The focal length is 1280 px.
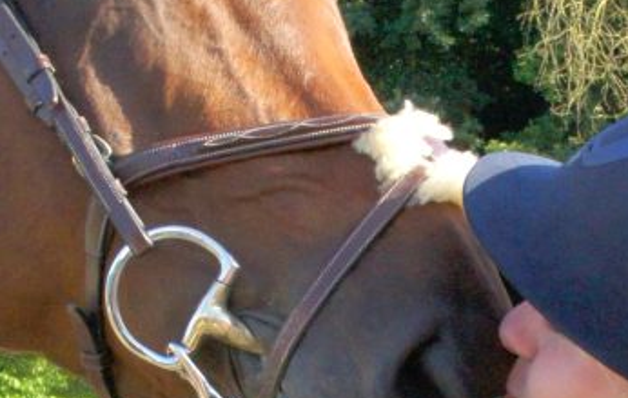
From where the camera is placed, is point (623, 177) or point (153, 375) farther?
point (153, 375)

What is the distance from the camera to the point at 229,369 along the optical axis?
186 centimetres

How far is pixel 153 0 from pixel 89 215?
33cm

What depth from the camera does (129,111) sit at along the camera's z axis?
1.93 meters

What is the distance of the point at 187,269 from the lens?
74.2 inches

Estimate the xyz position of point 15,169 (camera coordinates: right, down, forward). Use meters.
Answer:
(-0.45, -0.05, 2.02)

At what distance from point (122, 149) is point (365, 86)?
0.39m

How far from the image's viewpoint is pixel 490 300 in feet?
5.58

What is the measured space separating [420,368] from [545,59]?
16.9 m

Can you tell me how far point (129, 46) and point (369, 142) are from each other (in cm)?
40

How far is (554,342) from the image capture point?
5.11 feet

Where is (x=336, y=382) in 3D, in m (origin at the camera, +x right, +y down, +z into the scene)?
(0.03, 0.24, 1.71)

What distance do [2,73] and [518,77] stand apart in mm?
17723

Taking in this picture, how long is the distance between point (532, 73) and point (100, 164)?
17.6 meters

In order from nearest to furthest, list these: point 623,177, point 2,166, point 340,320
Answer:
point 623,177 < point 340,320 < point 2,166

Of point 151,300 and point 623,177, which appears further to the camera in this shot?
point 151,300

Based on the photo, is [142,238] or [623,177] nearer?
[623,177]

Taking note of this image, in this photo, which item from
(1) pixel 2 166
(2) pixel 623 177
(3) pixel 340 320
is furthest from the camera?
(1) pixel 2 166

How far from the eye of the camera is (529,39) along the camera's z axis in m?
19.8

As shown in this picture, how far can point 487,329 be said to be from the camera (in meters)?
1.68

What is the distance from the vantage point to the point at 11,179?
2.02 m

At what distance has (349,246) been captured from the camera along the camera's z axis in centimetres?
174

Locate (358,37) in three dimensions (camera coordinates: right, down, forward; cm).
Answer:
(71, -260, 2050)
